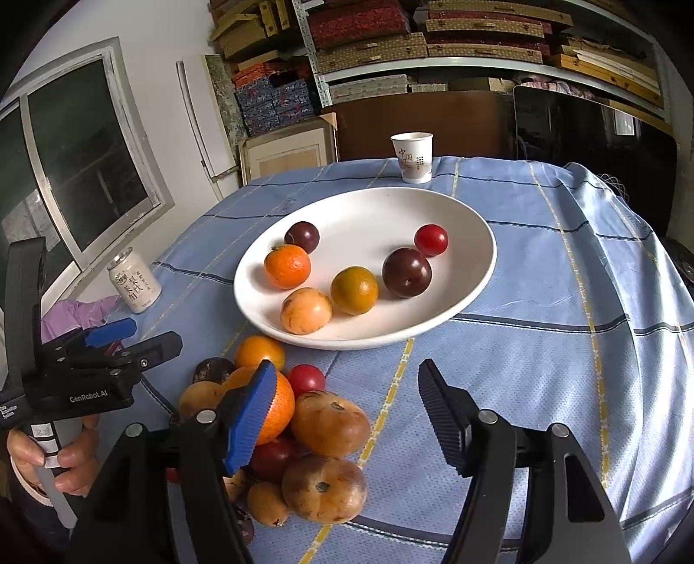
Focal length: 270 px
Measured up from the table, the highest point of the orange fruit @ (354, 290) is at 4.5 centimetres.
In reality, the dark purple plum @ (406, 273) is 3.9 centimetres wide.
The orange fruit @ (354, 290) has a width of 3.6 centimetres.
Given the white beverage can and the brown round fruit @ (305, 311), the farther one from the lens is the white beverage can.
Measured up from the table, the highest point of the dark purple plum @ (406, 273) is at 4.6 centimetres.
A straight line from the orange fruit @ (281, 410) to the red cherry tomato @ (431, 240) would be 19.7 centimetres long.
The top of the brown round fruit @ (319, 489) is 3.1 centimetres above the table.
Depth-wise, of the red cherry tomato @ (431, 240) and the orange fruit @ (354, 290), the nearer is the orange fruit.
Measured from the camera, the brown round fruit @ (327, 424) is 12.9 centimetres away.
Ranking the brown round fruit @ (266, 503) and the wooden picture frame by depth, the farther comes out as the wooden picture frame.
